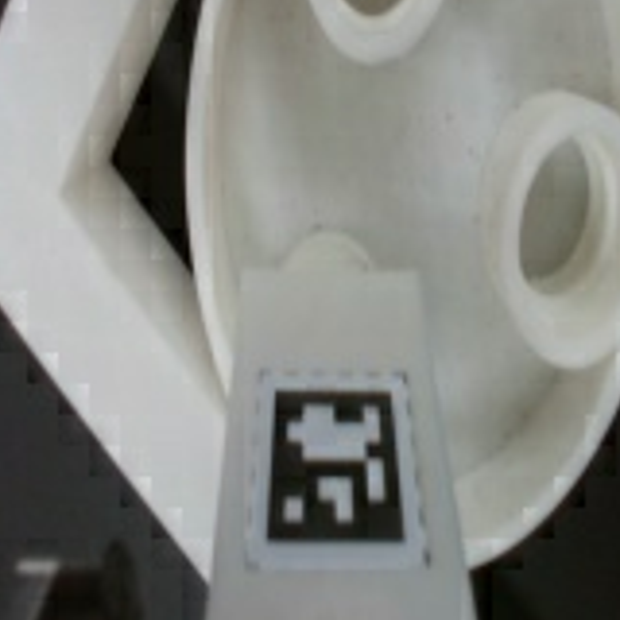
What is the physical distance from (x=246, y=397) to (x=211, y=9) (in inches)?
1.87

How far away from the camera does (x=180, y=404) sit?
0.136m

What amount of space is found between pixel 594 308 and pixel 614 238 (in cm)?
1.0

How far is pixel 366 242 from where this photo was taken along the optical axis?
0.489 feet

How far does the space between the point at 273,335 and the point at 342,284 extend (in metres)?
0.016

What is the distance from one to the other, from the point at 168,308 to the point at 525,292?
8.1 centimetres

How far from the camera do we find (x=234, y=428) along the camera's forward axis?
0.318 feet

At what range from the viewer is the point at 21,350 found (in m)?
0.169

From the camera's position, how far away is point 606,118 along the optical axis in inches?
4.87

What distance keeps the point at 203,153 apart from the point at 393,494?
61 millimetres

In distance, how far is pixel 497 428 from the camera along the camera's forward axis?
15.4 centimetres

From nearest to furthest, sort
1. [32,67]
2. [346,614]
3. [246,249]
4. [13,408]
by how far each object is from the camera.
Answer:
[346,614] < [32,67] < [246,249] < [13,408]

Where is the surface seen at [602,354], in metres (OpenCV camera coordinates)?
(0.063, 0.005, 0.130)

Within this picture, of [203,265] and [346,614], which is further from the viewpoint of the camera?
[203,265]

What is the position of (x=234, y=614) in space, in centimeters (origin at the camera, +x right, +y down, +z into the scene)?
(-1.0, 2.2, 7.9)

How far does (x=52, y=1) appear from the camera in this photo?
126 millimetres

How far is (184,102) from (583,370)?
10.4cm

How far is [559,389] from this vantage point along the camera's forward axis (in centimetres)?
14.8

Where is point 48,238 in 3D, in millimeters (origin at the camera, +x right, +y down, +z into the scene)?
(-55, -9, 133)

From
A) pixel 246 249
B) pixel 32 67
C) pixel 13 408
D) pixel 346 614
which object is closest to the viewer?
pixel 346 614

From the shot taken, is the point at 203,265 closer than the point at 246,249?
Yes

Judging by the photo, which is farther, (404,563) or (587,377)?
(587,377)

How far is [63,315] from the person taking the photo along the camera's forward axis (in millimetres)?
135
